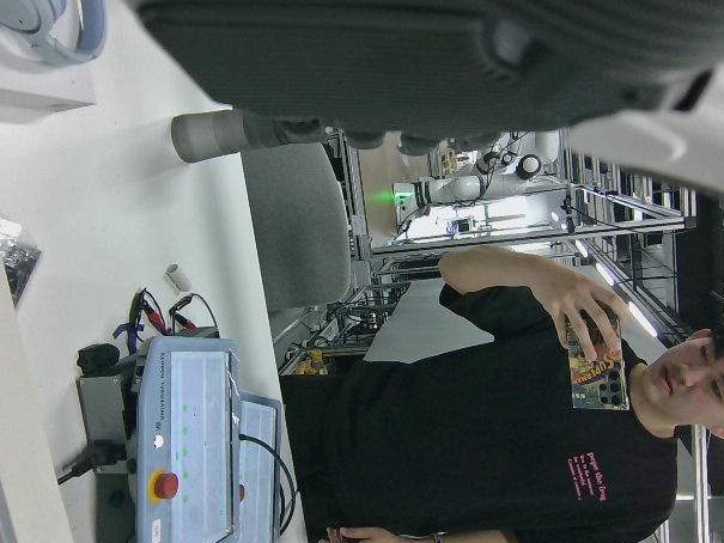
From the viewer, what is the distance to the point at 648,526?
1.070 meters

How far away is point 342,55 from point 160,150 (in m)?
0.839

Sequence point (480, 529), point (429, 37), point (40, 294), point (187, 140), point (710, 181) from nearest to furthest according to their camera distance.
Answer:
point (429, 37) < point (710, 181) < point (40, 294) < point (187, 140) < point (480, 529)

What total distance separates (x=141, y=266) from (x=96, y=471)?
28.1 cm

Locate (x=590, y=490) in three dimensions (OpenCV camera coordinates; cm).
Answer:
(43.8, 42.1, 105.9)

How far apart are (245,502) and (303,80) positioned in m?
0.951

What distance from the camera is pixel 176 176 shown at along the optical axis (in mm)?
884

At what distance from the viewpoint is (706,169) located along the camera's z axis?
11.3cm

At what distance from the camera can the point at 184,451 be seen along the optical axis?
2.316ft

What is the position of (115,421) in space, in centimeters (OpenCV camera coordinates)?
(-29.3, 17.9, 66.0)

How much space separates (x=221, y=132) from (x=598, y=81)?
0.856 meters

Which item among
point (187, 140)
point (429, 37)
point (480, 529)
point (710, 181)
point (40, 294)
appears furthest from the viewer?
point (480, 529)

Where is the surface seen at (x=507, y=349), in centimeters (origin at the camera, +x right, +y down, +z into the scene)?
(30.5, 16.4, 115.4)

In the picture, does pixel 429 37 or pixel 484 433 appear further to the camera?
pixel 484 433

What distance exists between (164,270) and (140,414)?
0.258 metres

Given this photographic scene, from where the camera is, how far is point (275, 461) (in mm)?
1021

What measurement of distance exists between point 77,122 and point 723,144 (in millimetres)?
756

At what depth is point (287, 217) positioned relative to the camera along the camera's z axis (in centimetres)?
129.9

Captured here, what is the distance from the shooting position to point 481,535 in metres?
1.110

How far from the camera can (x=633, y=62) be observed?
7.4cm

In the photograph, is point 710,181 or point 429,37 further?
point 710,181

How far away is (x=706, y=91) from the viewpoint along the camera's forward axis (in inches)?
3.95

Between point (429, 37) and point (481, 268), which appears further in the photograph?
point (481, 268)
